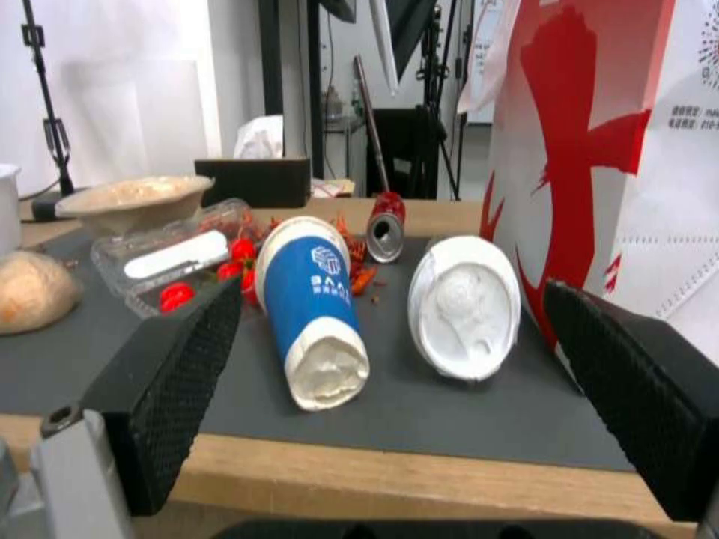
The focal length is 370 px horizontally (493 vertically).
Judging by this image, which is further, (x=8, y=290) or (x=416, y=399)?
(x=8, y=290)

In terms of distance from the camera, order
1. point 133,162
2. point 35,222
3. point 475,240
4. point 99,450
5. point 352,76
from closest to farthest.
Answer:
point 99,450 < point 475,240 < point 35,222 < point 133,162 < point 352,76

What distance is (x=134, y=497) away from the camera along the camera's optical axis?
7.5cm

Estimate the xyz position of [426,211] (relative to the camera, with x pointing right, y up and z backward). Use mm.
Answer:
(138, 91, -766)

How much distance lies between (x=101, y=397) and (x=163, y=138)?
0.906 metres

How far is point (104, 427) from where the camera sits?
0.071 meters

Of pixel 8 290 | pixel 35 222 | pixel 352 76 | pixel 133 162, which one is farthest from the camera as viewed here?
pixel 352 76

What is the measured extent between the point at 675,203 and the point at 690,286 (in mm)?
52

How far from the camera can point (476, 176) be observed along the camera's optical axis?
269.3 cm

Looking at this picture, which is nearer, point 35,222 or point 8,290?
point 8,290

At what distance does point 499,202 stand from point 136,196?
58.2 centimetres

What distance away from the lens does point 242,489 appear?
238 millimetres

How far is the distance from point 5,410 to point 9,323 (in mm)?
129

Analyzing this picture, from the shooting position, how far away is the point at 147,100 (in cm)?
82.2

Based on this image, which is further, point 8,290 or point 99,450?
point 8,290

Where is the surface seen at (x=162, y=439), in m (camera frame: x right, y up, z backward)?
(-0.044, -0.028, -0.080)

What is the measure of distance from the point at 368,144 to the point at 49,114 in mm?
2293

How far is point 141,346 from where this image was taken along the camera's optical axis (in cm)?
8.7

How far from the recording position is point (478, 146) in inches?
103.42

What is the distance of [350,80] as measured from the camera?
2758mm

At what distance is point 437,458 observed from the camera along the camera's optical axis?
0.241 metres

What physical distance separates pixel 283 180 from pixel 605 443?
2.188 feet

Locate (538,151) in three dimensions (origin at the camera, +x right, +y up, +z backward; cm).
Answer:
(16.6, 8.3, -33.7)
